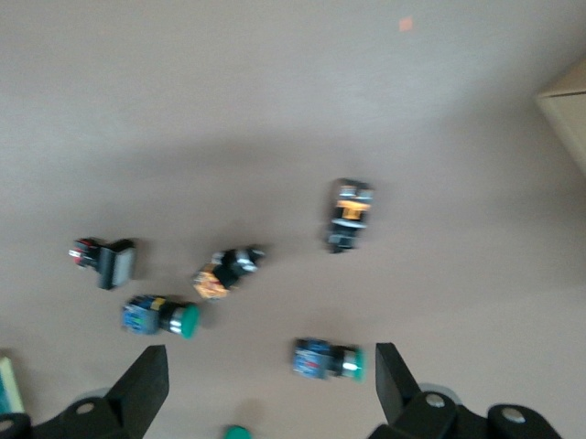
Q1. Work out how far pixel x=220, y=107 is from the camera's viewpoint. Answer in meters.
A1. approximately 0.355m

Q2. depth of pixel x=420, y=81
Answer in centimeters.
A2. approximately 34.2cm

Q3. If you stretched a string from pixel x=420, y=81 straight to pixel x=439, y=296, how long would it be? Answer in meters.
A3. approximately 0.233m

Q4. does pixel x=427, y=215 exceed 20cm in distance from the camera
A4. yes

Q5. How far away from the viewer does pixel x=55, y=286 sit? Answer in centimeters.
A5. approximately 41.7cm

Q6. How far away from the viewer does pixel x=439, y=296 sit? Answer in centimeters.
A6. approximately 40.2cm

